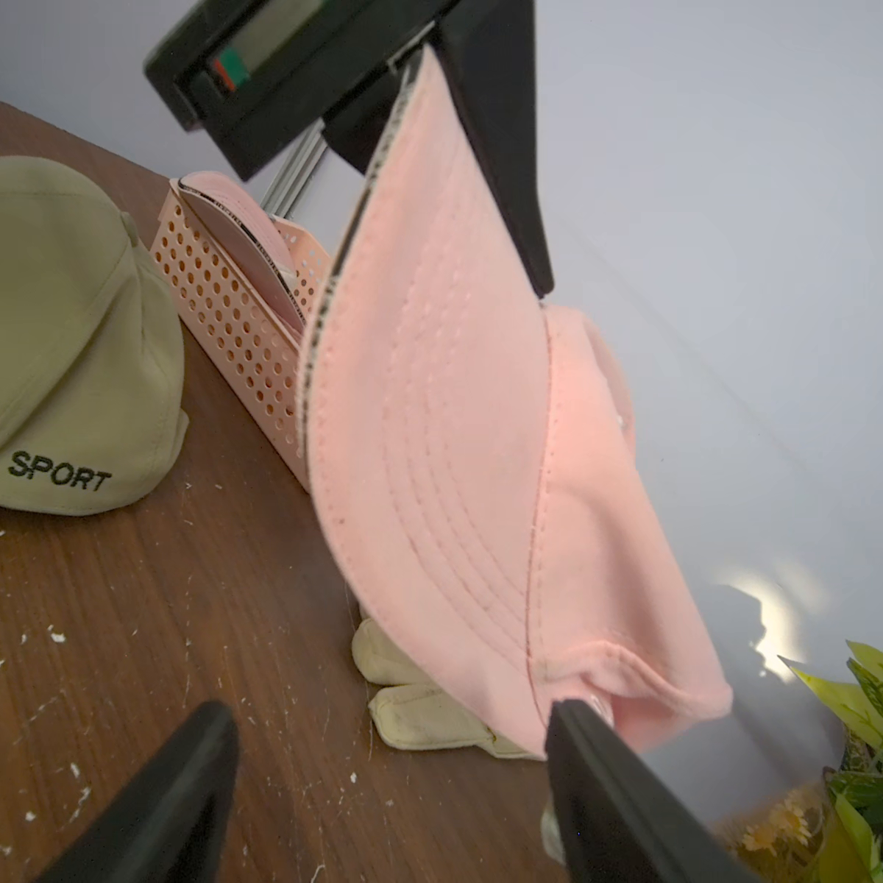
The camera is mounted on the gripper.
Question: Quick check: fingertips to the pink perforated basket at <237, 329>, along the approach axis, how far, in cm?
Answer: 35.8

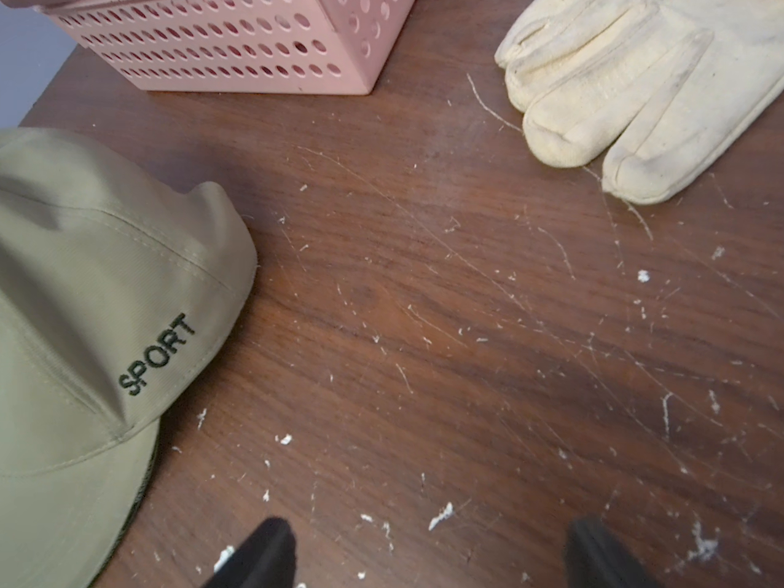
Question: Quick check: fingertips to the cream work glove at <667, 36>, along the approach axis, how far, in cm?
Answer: 17.1

